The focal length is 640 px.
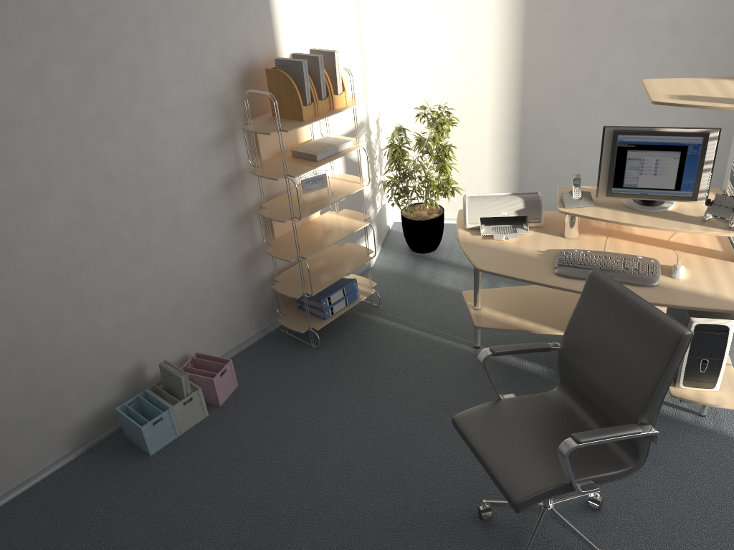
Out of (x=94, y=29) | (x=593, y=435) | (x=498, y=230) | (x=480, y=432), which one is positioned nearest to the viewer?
(x=593, y=435)

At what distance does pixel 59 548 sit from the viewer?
2.81 m

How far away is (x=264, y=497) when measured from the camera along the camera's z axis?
9.72 feet

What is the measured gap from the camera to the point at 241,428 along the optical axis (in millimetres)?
3374

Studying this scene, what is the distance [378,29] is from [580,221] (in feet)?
7.21

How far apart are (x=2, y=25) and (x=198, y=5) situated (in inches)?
37.0

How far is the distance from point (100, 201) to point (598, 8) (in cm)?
340

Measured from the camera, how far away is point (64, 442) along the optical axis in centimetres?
324

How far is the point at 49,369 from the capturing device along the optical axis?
3.08 m

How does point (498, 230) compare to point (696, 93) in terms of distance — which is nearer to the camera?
point (696, 93)

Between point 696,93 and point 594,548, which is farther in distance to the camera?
point 696,93

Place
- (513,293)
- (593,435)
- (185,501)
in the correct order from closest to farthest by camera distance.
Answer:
(593,435) → (185,501) → (513,293)

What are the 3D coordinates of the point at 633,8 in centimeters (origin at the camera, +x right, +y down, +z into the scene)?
(177, -177, 422)

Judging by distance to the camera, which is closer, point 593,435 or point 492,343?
point 593,435

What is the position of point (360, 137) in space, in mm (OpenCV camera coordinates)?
(-42, -947, 4387)

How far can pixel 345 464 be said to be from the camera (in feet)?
10.2

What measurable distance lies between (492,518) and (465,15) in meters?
3.38

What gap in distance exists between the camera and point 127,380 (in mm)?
3431

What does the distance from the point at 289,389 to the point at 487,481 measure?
1241mm

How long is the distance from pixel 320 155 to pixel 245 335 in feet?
4.12

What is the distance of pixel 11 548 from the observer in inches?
111

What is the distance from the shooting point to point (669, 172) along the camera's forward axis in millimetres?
3114

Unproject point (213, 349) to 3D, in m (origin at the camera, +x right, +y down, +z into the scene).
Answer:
(-0.93, 0.45, 3.84)
